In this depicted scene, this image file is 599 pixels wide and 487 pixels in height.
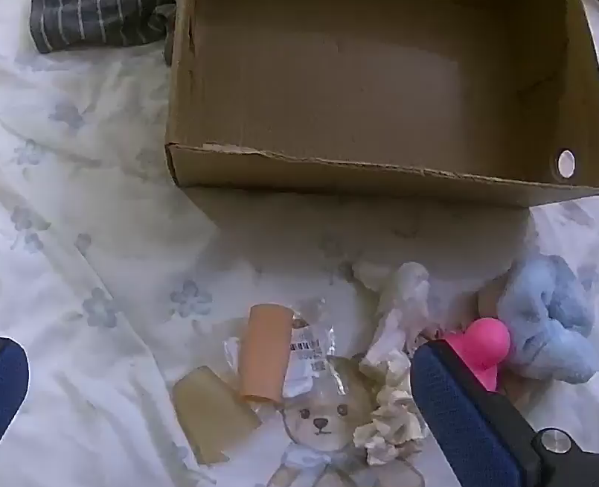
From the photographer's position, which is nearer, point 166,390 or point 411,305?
point 166,390

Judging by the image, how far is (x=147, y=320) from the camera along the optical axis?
0.236 m

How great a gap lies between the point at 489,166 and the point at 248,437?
10.32 inches

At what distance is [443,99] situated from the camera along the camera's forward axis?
333mm

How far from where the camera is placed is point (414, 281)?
25.7 cm

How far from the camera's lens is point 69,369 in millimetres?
214

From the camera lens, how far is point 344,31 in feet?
1.045

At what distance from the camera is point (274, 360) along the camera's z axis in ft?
0.747

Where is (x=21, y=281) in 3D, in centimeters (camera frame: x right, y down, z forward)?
(-15.6, 2.5, 22.6)

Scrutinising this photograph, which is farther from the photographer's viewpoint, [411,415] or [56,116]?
[56,116]

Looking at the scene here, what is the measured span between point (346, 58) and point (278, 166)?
14.7 centimetres

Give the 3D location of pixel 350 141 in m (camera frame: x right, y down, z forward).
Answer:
(0.037, -0.070, 0.311)

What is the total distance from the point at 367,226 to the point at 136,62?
0.209 m

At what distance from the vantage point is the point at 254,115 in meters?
0.298

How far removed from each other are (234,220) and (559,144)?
0.250m

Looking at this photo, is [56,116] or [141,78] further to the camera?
[141,78]

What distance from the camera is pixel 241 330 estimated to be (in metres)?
0.248
